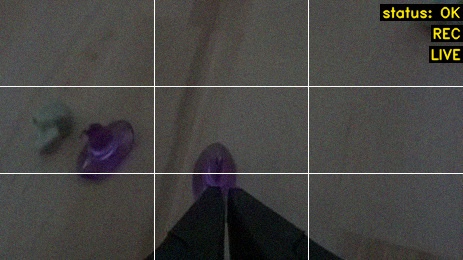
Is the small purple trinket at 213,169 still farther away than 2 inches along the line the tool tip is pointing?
No.

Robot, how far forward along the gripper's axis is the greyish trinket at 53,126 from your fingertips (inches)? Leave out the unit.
0.8

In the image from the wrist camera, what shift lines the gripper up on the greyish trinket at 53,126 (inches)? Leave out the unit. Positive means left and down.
(2.2, -0.7)

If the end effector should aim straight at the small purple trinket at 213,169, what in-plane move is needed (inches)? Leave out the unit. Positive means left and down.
(0.1, -0.1)

